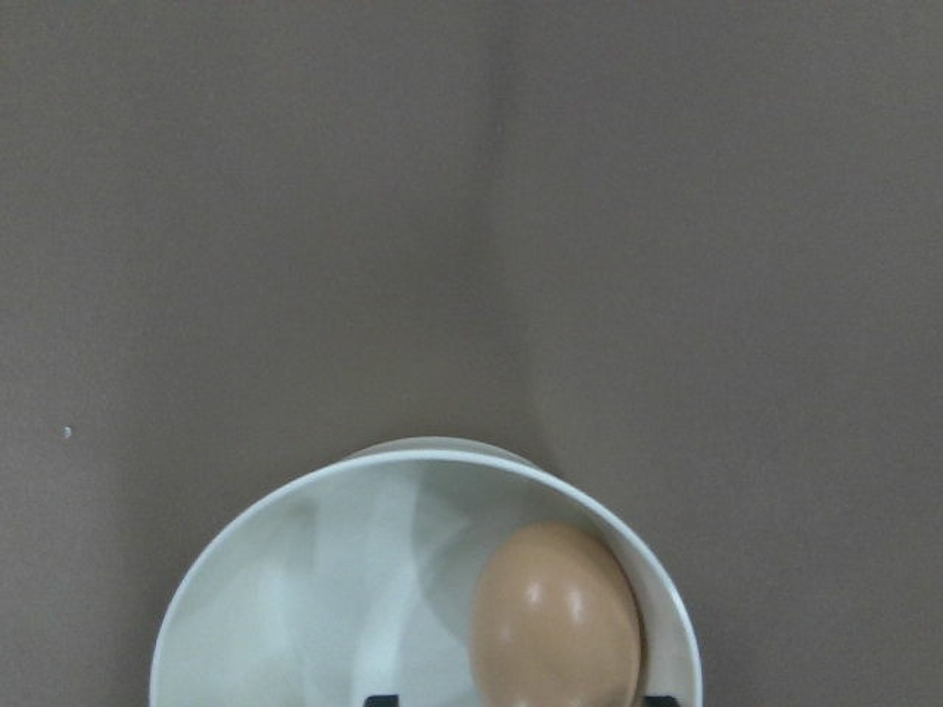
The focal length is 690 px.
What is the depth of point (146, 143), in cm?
16.9
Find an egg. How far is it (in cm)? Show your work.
Pixel: (554, 641)
Opposite edges: (472, 614), (637, 614)
Size in pixels = 637 - 472 = 165 px
Actual size: about 4.1 cm
Depth = focal length * actual size / size in pixels = 690 * 4.1 / 165 = 17.1 cm
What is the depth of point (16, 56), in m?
0.16
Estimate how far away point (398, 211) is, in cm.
17.3
